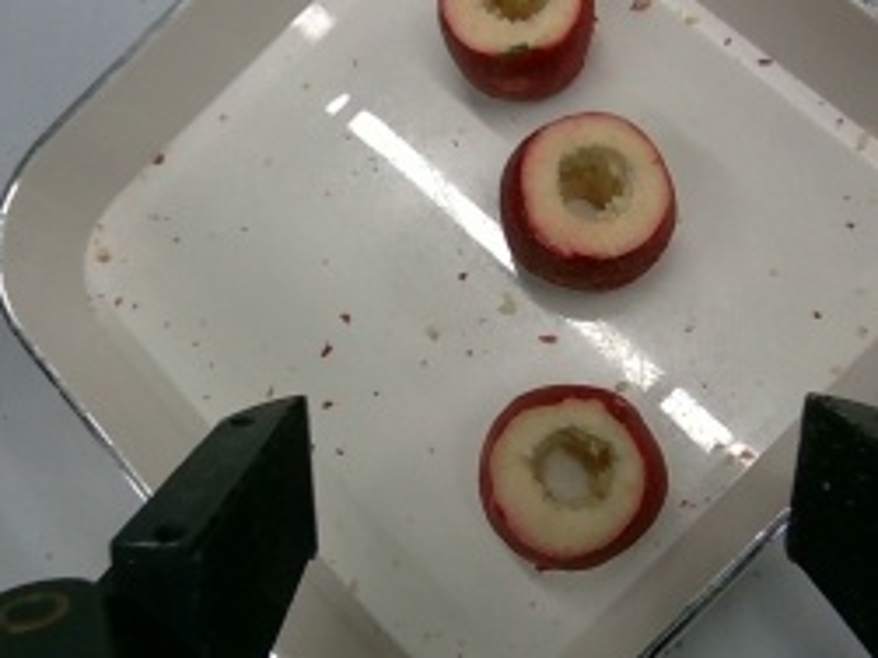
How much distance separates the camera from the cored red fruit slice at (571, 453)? 12.5 cm
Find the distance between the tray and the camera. 15.8 cm
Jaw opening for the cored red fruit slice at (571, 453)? 3.0 cm
